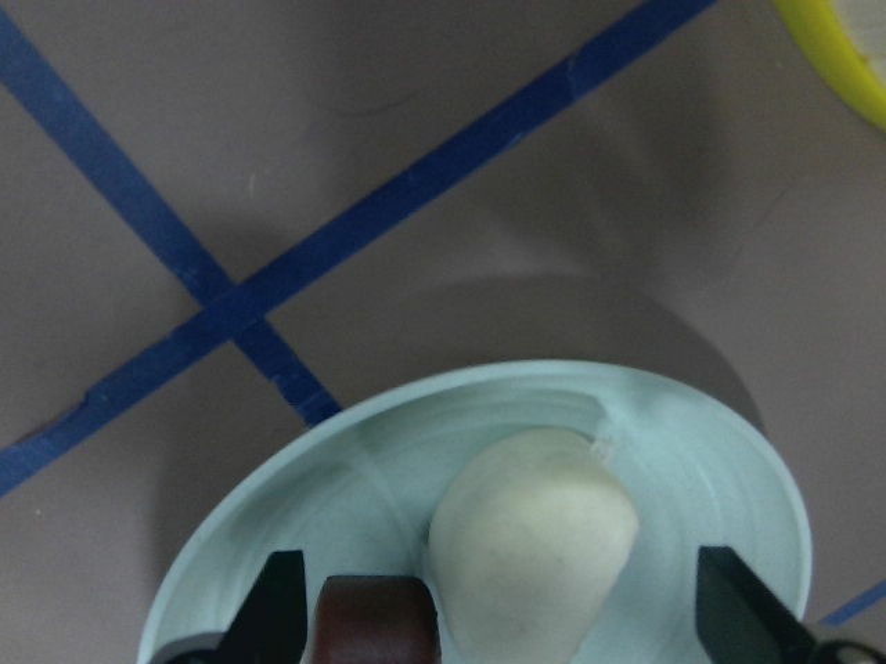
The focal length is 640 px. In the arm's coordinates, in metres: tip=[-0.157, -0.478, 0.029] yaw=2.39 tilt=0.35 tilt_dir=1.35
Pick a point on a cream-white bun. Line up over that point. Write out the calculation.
Cream-white bun: at (533, 533)
Where the gripper would land: (496, 563)
Gap right in the image ≈ 0.009 m
Gap up in the image ≈ 0.011 m
Image right, in the arm's axes = (cos(yaw), sin(yaw)) = (cos(2.39), sin(2.39)) = (-0.731, 0.683)
Image up, in the arm's axes = (-sin(yaw), cos(yaw)) = (-0.683, -0.731)
Move = gap right × image right + gap up × image up = 0.009 × (-0.731, 0.683) + 0.011 × (-0.683, -0.731) = (-0.014, -0.002) m
Target = tip + move = (-0.157, -0.478) + (-0.014, -0.002) = (-0.171, -0.480) m
Length of the move = √((-0.014)² + (-0.002)²) = 0.014 m
Lined up before the move (within 0.02 m)? 0.014 < 0.02, so yes
